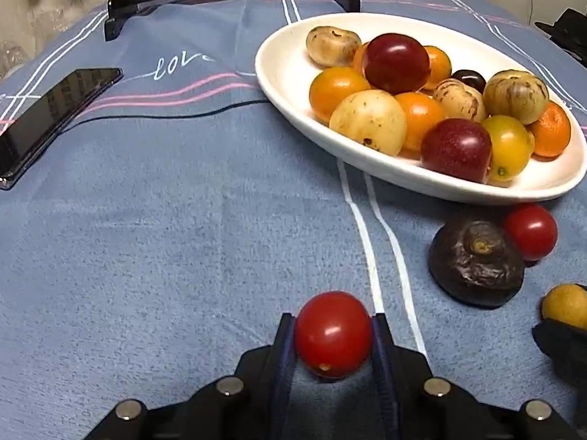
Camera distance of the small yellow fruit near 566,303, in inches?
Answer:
5.1 inches
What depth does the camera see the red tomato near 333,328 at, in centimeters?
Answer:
10.4 centimeters
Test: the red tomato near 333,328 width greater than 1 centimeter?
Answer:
Yes
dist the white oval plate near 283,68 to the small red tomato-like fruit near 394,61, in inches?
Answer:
3.6 inches
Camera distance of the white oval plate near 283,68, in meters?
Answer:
0.225 meters
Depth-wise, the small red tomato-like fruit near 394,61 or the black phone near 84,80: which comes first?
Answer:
The small red tomato-like fruit
